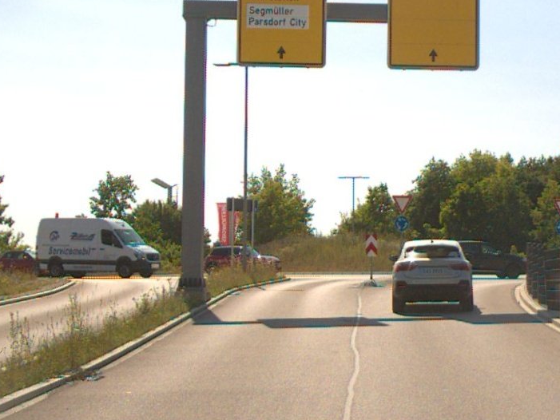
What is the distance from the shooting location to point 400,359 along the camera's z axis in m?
17.6

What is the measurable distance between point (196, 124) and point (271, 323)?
31.4 ft

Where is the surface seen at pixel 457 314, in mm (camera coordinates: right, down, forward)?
(3814, 2140, 27560)

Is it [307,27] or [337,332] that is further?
[307,27]

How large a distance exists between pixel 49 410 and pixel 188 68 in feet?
71.6

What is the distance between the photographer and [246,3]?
112 feet

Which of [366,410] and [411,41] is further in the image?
[411,41]

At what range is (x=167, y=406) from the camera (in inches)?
516

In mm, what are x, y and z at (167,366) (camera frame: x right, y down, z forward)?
(-1506, 2023, 17633)

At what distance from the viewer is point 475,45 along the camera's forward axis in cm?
3366

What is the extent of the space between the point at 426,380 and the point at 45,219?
1883 inches

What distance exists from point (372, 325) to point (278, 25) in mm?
11653

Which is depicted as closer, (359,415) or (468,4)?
(359,415)

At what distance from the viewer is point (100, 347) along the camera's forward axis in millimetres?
19007

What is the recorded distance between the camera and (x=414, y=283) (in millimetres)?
28020

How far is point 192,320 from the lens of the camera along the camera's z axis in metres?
27.6

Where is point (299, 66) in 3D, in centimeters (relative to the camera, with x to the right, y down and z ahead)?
(51, -355, 3389)

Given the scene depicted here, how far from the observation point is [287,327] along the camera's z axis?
967 inches

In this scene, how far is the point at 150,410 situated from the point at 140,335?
30.7ft

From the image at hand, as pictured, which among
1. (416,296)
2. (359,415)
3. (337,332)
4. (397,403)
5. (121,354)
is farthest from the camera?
(416,296)

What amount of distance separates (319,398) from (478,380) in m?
2.32

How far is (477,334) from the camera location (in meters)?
21.6

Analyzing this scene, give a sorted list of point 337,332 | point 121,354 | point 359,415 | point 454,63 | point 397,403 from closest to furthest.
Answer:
point 359,415 < point 397,403 < point 121,354 < point 337,332 < point 454,63
